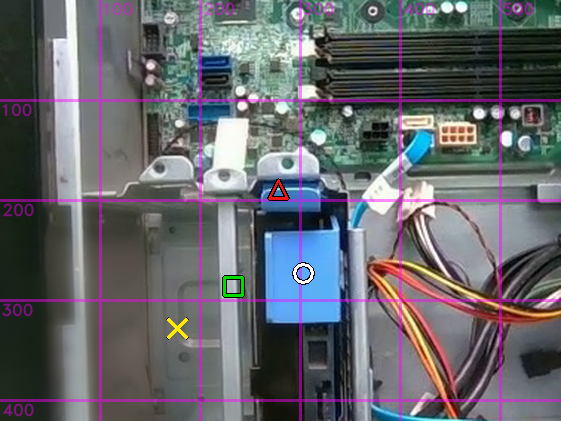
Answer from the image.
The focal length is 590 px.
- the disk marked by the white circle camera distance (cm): 16.6
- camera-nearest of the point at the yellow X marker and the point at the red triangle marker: point at the red triangle marker
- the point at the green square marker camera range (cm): 16.9
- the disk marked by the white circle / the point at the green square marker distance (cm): 2.1
